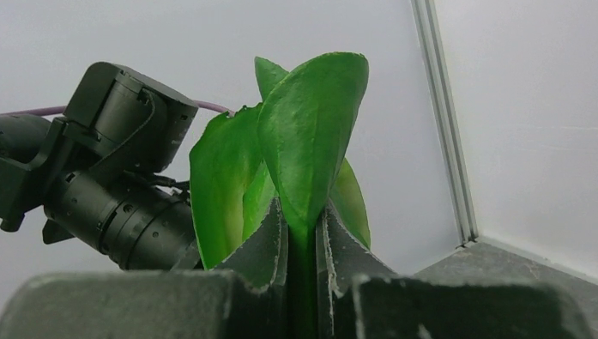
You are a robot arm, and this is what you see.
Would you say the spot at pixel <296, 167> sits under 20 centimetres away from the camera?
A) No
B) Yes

B

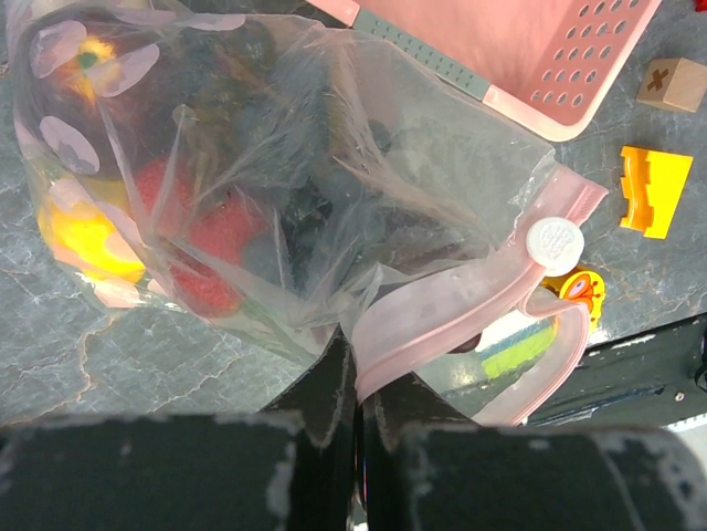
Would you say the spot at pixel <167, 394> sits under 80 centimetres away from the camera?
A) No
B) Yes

B

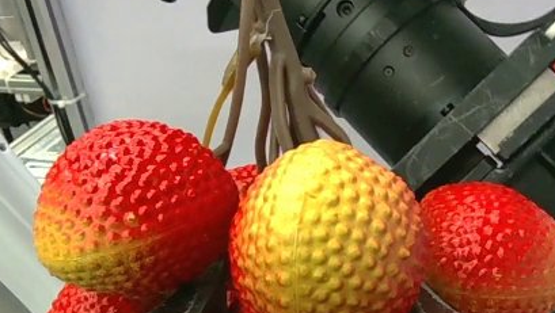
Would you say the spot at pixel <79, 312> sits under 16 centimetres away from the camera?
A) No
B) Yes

B

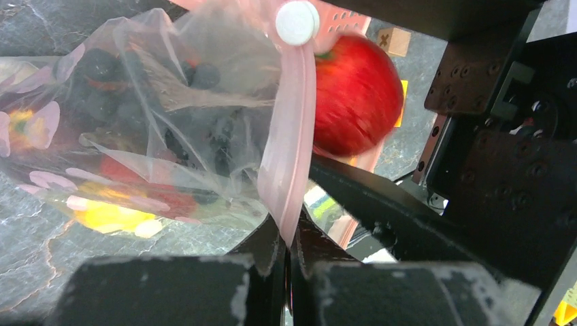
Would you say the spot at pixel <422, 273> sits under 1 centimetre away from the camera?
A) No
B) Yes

A

